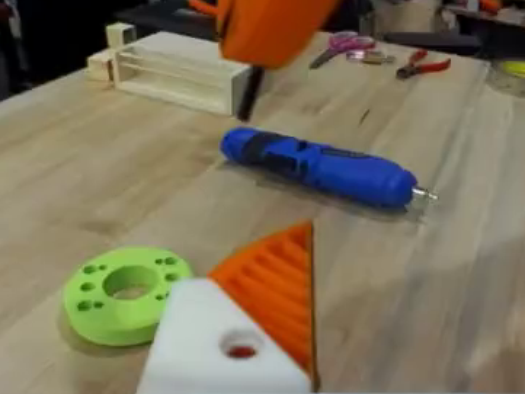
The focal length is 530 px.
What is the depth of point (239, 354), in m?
0.136
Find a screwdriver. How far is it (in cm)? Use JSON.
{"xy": [358, 176], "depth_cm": 49.7}
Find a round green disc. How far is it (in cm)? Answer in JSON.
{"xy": [115, 295], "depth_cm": 39.0}
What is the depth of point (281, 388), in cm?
11.7
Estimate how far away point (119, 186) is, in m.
0.520
